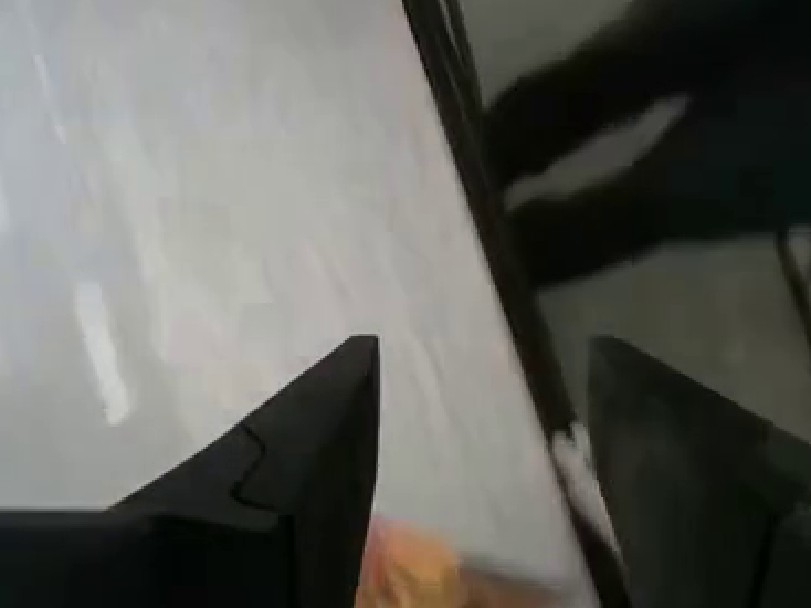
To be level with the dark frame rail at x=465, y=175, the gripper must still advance 9.8 inches.
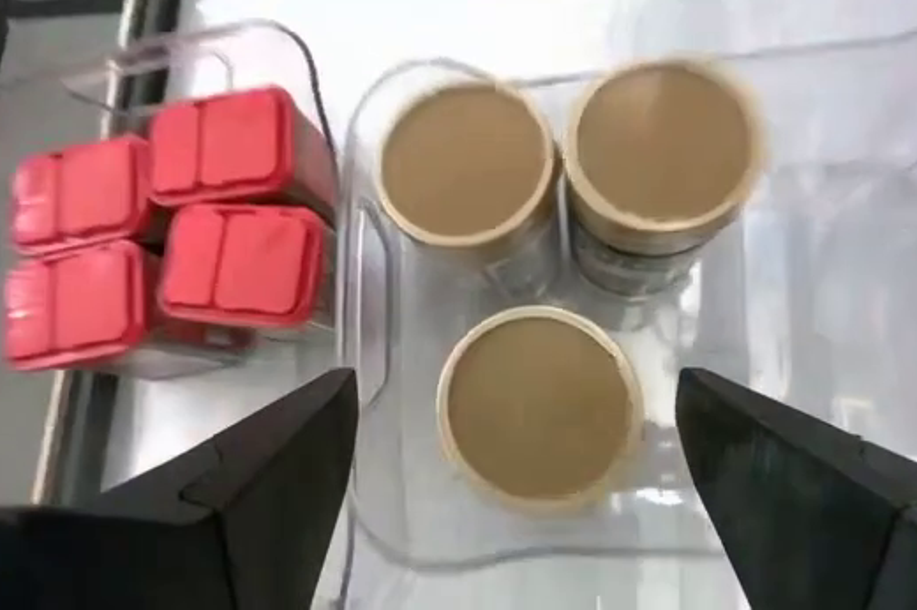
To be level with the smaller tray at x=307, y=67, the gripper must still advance 10.3 inches.
